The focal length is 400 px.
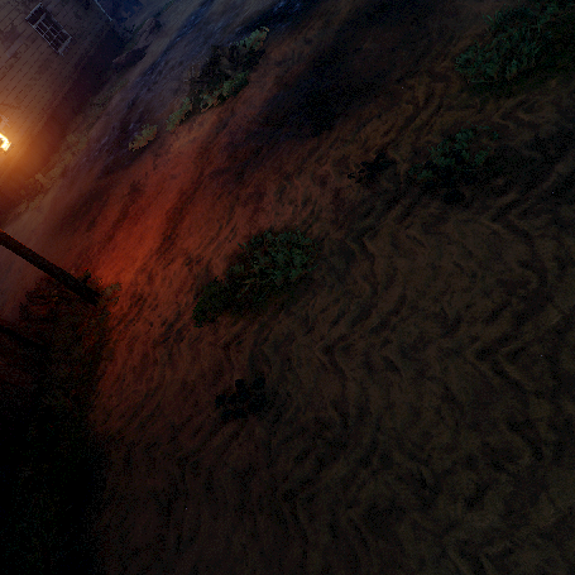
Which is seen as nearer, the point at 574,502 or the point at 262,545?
the point at 574,502

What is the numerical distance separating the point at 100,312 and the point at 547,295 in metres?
6.50

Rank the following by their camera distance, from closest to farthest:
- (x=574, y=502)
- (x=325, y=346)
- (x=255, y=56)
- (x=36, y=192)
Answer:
(x=574, y=502)
(x=325, y=346)
(x=255, y=56)
(x=36, y=192)

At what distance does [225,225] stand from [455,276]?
12.2ft

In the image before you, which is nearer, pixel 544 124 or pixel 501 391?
pixel 501 391

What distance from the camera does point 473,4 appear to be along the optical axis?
6123mm

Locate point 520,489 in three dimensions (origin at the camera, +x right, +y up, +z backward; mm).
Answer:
(1511, -1325, -2591)

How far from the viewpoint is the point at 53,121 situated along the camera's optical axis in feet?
55.7

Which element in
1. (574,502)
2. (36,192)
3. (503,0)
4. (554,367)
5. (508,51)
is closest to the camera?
(574,502)

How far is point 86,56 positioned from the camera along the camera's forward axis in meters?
19.1

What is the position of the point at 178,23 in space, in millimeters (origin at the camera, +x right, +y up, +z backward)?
(-4328, 10290, -16827)

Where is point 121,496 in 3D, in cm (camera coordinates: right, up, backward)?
(-188, -236, -428)

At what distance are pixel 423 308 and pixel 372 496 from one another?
5.51 feet

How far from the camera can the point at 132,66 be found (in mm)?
17412

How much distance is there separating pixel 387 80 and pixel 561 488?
18.6 feet

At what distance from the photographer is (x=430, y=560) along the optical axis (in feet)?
8.45

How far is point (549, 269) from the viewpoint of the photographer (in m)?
3.36

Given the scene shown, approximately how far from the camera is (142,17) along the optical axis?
76.8 ft

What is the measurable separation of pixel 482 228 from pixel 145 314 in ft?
15.4

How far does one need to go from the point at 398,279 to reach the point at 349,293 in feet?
1.71

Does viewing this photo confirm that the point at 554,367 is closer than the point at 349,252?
Yes

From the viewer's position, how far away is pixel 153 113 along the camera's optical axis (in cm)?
1204

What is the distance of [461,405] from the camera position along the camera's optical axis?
3077 millimetres
